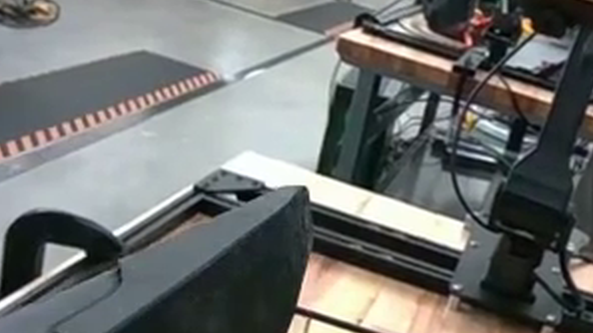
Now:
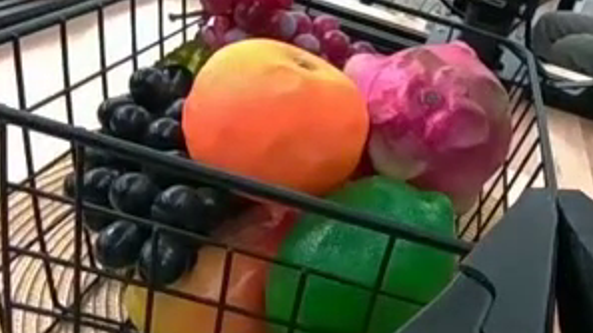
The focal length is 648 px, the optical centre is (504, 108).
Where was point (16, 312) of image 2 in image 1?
out of view
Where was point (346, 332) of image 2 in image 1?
out of view
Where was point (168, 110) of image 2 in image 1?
out of view
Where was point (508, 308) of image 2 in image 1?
on the gripper
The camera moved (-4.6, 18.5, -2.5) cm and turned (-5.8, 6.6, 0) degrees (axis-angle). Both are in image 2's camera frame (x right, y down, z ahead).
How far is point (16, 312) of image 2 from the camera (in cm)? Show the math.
Same point in image 1: out of view, so can't triangulate
Estimated depth ≈ 28.0 cm
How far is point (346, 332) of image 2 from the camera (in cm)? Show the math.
Same point in image 1: out of view, so can't triangulate
Estimated depth ≈ 24.8 cm
